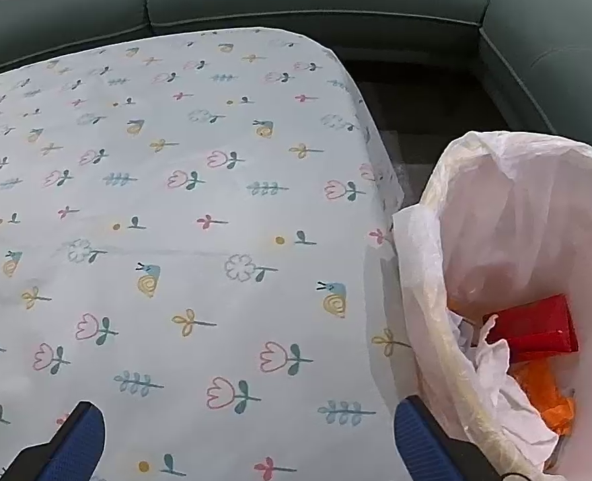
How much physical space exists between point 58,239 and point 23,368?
8.5 cm

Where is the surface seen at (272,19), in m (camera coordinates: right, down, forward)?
(-0.034, -0.432, 0.724)

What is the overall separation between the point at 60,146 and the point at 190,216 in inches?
5.56

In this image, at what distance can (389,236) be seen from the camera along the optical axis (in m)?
0.232

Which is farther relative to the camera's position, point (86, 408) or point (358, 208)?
point (358, 208)

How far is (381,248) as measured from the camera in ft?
0.732

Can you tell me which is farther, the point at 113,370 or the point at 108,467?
the point at 113,370

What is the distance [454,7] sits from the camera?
0.717 meters

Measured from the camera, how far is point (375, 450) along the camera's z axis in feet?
0.527

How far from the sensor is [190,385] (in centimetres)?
17.7

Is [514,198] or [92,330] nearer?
[92,330]

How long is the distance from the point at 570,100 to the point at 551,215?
36.9 cm

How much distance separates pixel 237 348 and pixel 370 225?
102 millimetres

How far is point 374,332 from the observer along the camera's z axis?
194 mm

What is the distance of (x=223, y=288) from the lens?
0.207 m

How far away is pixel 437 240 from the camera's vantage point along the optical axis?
189 mm

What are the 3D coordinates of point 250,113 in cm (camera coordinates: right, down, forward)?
(-3.1, -9.4, 29.4)

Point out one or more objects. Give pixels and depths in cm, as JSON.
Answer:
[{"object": "flowered tablecloth", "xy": [111, 254], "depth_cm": 21.9}, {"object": "red box", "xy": [538, 325], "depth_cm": 32.2}]
